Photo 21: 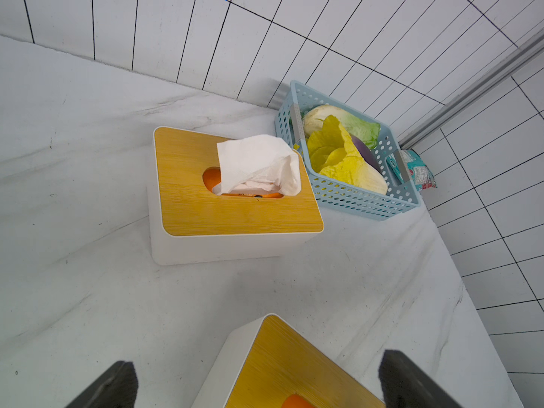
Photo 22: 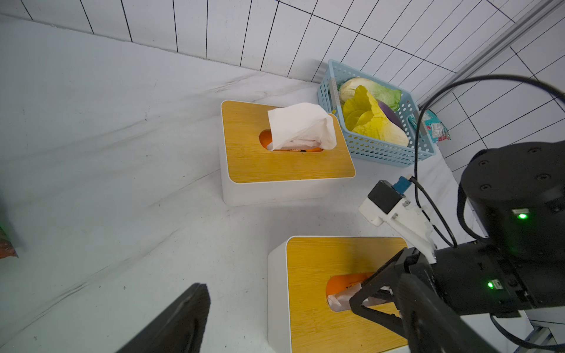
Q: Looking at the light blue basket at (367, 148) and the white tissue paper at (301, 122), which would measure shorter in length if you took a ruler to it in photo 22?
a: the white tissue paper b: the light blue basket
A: a: the white tissue paper
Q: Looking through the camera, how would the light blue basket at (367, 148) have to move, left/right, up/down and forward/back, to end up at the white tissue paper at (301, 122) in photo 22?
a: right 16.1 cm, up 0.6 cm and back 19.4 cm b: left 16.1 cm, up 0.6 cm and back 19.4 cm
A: b: left 16.1 cm, up 0.6 cm and back 19.4 cm
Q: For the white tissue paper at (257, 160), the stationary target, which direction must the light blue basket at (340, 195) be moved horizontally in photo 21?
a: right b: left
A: b: left
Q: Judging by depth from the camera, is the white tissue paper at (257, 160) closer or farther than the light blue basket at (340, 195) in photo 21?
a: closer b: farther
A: a: closer
